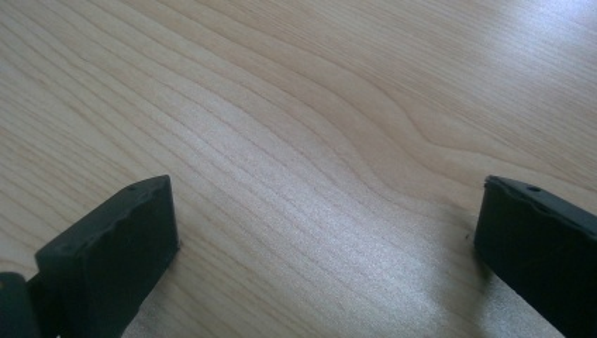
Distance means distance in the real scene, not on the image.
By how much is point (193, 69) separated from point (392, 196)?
3.73 inches

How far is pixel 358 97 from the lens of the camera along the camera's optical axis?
122 millimetres

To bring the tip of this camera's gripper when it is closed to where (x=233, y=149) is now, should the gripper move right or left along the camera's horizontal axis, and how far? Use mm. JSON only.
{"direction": "left", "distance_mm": 32}

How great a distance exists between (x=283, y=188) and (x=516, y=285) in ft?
0.225

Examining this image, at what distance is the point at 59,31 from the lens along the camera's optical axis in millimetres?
139

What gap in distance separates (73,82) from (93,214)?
0.093 meters

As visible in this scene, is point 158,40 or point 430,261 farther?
point 158,40

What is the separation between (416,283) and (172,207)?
0.073m

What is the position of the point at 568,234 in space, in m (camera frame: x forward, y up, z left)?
(0.060, -0.013, -0.054)

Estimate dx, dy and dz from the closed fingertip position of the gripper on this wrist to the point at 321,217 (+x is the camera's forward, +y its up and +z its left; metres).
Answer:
(-0.013, -0.009, 0.001)

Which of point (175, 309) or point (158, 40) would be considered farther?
point (158, 40)

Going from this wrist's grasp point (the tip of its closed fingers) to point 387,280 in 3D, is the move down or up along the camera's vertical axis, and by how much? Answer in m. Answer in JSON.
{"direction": "down", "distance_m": 0.027}

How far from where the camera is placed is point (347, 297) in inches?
3.51

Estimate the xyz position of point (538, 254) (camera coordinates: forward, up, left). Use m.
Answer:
(0.067, -0.019, -0.053)

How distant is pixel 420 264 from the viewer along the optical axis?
9.3 cm

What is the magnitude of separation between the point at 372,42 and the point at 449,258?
0.094m

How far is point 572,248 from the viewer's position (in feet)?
0.197

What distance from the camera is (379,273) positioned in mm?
92

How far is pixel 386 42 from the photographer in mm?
135

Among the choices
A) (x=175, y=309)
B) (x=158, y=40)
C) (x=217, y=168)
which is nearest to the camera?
(x=175, y=309)

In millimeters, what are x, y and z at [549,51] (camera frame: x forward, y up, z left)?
(133, 51, -110)

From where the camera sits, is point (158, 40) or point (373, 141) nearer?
point (373, 141)

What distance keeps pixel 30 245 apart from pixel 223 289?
0.064 m

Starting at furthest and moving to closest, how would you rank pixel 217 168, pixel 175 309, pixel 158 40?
pixel 158 40 > pixel 217 168 > pixel 175 309

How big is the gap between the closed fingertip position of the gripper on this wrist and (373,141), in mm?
25

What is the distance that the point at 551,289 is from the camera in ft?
0.212

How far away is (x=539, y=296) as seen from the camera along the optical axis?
6.7 centimetres
